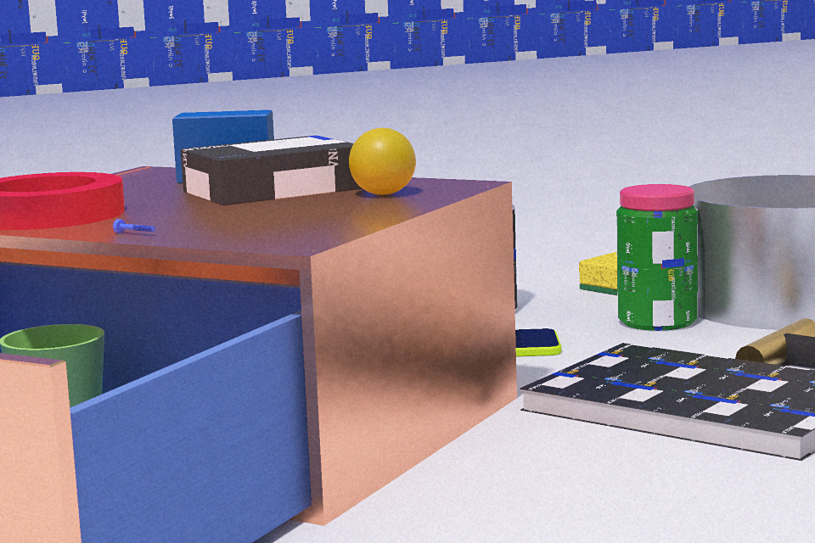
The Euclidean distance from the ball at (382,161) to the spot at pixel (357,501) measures 27 cm.
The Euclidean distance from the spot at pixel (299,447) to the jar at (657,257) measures 55 cm.
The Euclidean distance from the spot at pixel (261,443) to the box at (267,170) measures 29 cm.
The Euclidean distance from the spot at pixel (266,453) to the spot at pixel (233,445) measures 4 cm.
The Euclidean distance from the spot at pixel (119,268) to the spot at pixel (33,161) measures 152 cm.
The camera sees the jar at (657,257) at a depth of 147 cm.
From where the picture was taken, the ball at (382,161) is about 119 cm away.
